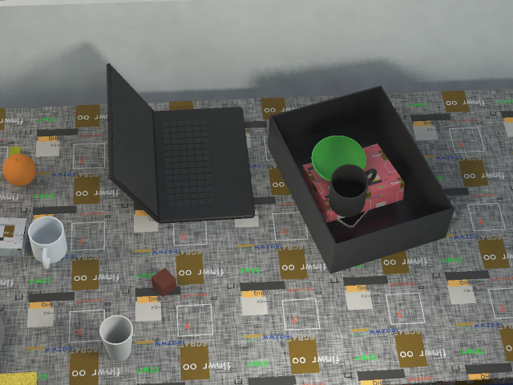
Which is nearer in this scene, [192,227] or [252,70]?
[192,227]

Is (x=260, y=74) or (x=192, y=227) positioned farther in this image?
(x=260, y=74)

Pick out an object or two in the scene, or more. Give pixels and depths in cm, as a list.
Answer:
- cup (117, 337): 231.4 cm
- bowl (337, 155): 254.9 cm

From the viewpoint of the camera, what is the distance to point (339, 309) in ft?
7.869

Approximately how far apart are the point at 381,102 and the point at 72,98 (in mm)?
813

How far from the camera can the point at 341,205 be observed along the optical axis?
2389 millimetres

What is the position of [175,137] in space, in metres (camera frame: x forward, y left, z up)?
(2.656, 0.205, 0.138)

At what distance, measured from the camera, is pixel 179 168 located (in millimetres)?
2601

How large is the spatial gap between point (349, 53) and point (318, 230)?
0.549m

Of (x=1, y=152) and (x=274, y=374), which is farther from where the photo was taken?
(x=1, y=152)

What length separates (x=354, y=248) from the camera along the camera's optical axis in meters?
2.397

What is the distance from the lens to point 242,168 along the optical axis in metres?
2.609

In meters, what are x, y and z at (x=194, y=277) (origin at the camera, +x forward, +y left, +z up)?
(2.434, 0.143, -0.195)

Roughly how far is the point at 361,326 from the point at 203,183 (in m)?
0.527

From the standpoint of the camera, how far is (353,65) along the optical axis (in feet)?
9.130

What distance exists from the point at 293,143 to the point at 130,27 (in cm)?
49.8

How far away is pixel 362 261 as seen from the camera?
2464 mm

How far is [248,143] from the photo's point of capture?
2671 mm
